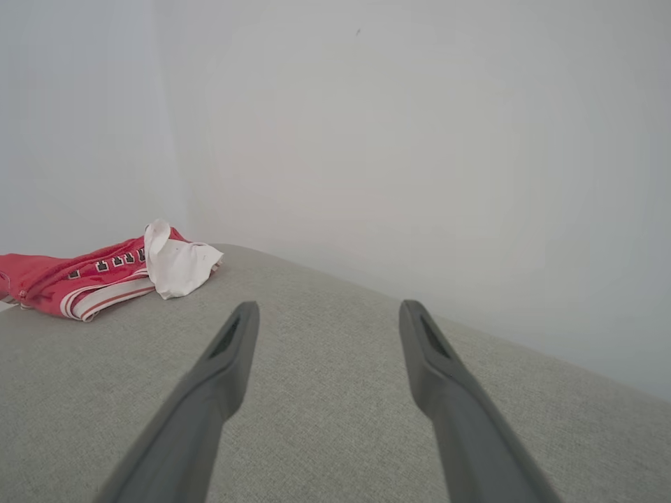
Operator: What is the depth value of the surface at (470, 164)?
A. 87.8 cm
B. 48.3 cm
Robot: B.
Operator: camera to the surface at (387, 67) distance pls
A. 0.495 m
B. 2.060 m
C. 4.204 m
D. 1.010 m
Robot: A.
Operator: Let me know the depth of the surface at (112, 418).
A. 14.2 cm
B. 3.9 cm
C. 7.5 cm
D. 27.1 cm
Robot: D.
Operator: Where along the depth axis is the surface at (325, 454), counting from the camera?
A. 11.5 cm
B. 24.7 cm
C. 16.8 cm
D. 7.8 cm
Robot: B.
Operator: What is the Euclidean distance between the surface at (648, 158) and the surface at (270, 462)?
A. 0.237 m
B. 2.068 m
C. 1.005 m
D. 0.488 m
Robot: D.
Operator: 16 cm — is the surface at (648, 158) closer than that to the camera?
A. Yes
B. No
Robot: B.
